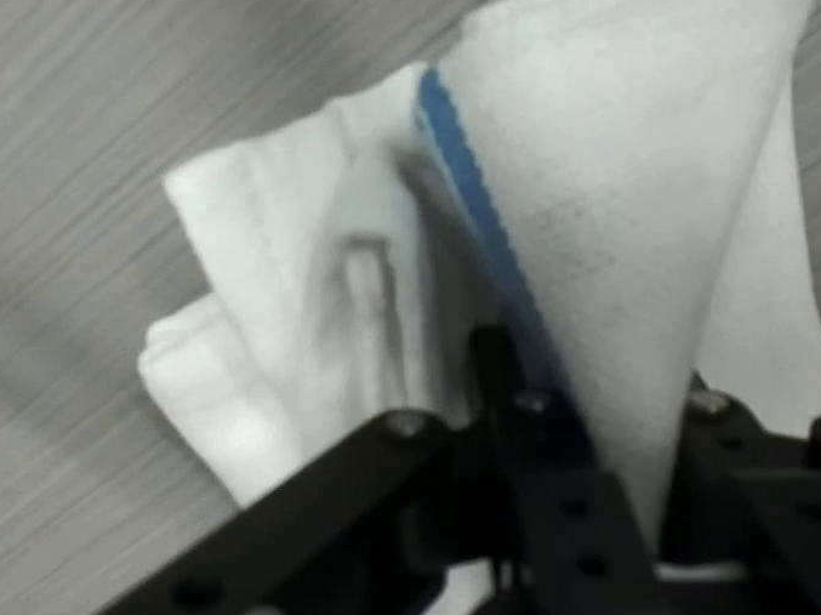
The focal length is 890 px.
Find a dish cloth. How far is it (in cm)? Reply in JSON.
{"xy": [548, 186], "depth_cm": 12.8}
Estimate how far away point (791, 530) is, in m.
0.095
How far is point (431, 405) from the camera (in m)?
0.170
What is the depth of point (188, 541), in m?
0.209
